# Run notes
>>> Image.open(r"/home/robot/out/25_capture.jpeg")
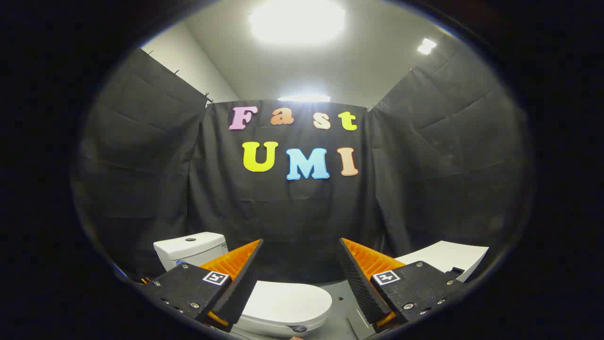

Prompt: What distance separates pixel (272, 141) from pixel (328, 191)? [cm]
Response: around 72 centimeters

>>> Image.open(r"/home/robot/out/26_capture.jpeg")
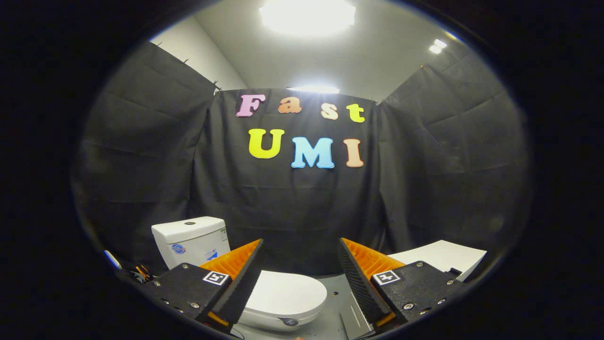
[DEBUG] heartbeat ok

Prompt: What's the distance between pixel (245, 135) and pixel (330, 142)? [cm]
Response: around 77 centimeters

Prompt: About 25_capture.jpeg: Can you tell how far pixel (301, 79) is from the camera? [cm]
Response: around 271 centimeters

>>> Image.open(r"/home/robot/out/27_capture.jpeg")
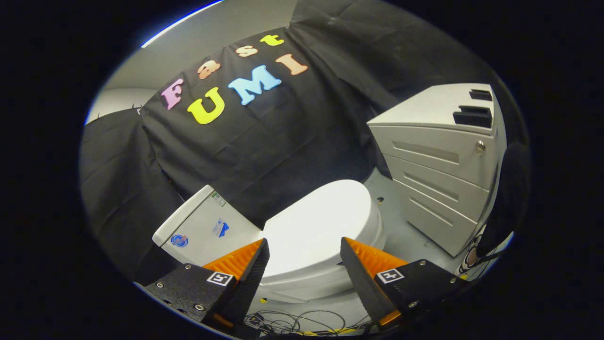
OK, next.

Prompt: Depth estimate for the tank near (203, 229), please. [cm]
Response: around 33 centimeters

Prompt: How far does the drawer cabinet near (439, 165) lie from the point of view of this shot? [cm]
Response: around 23 centimeters

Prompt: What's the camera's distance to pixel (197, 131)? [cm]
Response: around 96 centimeters

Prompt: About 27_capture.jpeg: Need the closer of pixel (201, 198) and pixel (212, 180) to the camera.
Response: pixel (201, 198)

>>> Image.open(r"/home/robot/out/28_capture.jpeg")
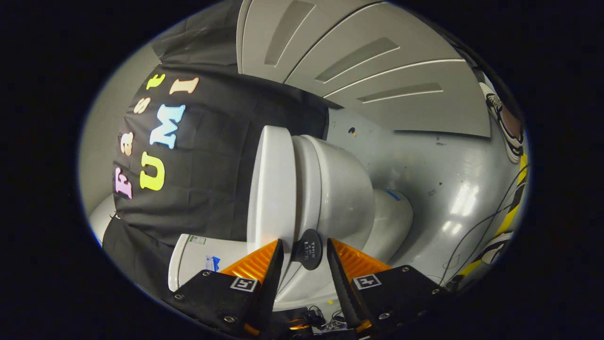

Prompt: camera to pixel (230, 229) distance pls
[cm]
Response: around 99 centimeters

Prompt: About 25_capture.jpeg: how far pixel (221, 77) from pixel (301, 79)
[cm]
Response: around 180 centimeters

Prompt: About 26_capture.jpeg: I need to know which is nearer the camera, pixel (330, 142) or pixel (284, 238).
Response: pixel (284, 238)

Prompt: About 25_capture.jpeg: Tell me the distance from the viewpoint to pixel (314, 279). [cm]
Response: around 101 centimeters

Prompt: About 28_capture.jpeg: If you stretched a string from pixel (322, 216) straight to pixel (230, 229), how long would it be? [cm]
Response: around 110 centimeters

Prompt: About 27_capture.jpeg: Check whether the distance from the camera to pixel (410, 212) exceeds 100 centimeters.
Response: nope

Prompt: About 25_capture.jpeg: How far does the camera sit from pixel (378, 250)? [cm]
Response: around 97 centimeters

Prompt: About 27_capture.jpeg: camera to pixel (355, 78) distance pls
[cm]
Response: around 79 centimeters

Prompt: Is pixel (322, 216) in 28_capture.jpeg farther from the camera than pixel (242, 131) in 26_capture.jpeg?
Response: nope

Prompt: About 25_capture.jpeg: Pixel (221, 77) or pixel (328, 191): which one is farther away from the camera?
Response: pixel (221, 77)

